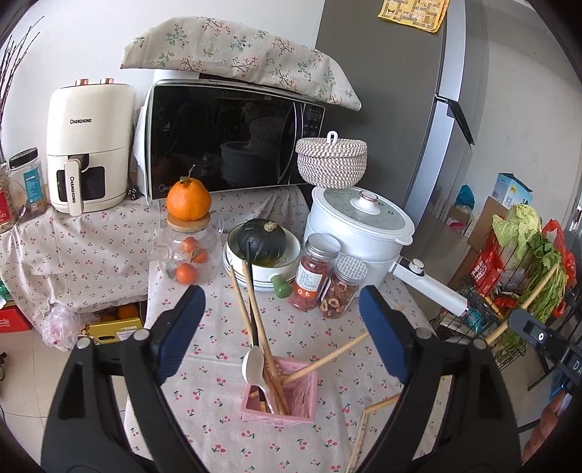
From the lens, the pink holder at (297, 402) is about 22.4 cm away.
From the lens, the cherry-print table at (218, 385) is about 25.4 cm away.
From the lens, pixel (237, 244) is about 42.6 cm away.
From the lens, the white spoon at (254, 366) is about 18.7 cm away.
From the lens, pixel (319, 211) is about 41.8 cm away.
